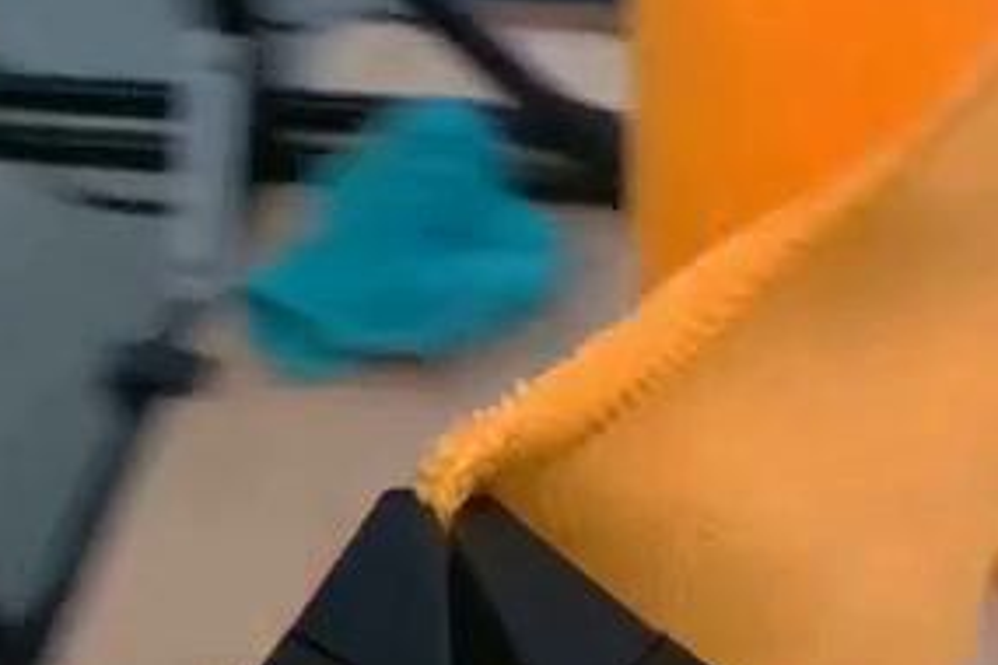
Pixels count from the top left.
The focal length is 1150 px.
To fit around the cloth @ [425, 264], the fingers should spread 17.0 centimeters.
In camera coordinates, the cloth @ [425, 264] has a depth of 61.1 centimeters.
